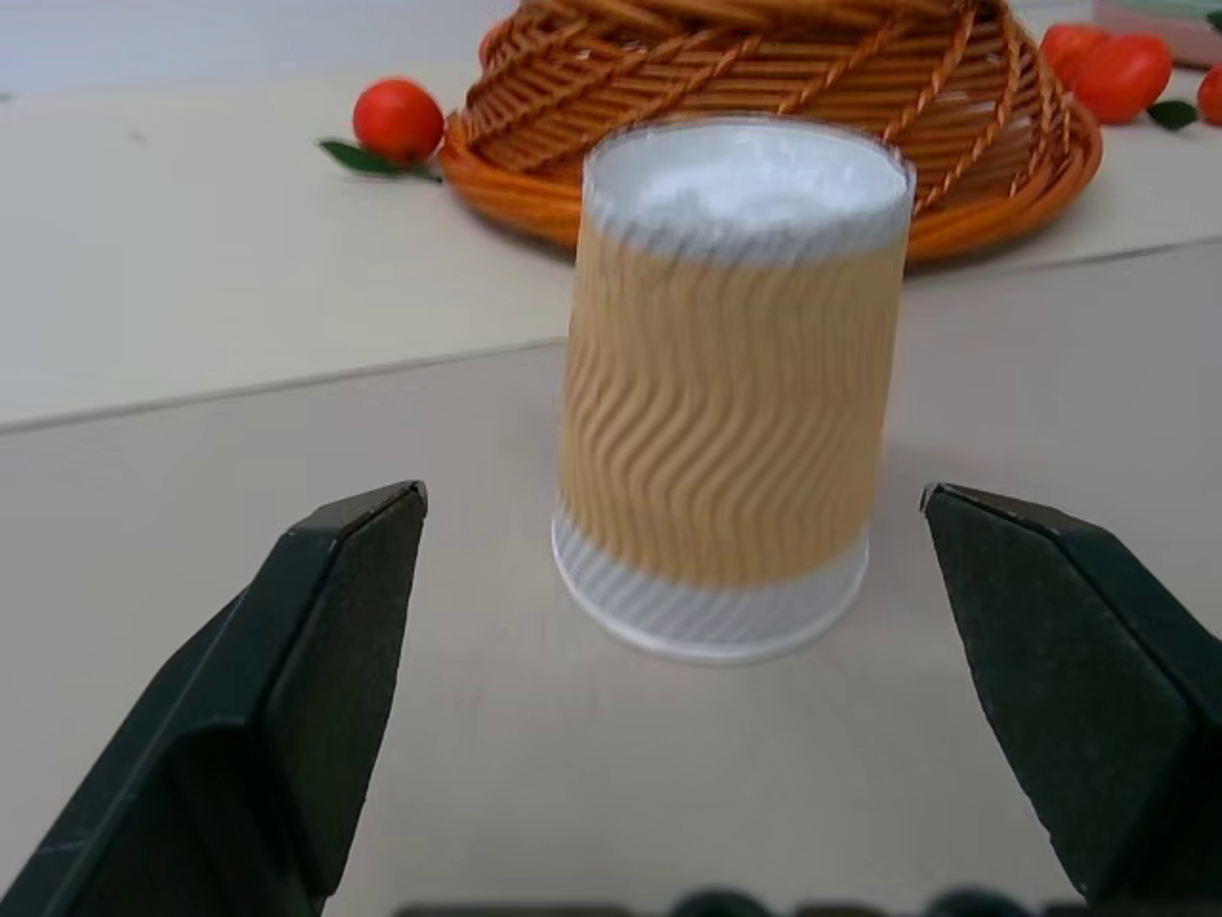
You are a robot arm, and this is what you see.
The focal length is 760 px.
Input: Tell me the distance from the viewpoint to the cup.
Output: 11.6 centimeters
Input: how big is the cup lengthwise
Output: 10.2 centimeters
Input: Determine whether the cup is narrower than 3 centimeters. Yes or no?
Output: No
